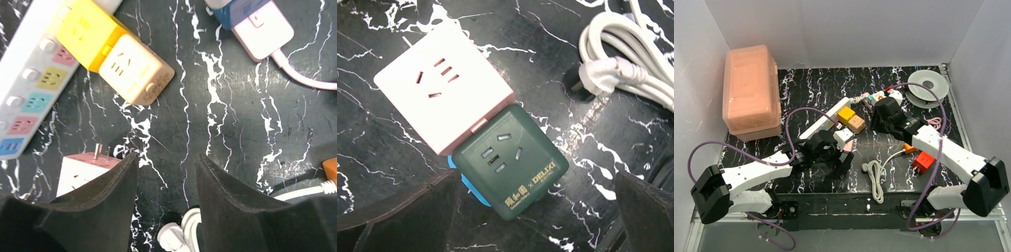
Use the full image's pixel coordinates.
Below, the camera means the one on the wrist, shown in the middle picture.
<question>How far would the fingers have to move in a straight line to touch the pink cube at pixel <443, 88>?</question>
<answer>0.074 m.</answer>
